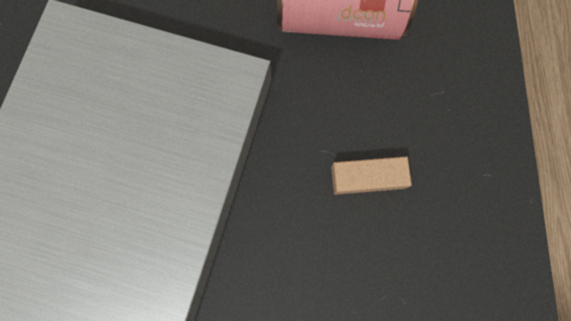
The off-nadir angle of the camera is 11 degrees.
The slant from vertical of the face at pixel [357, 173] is 90 degrees.
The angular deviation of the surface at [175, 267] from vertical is 90 degrees.
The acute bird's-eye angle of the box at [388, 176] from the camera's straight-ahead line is 83 degrees.
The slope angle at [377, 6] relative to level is 49 degrees.
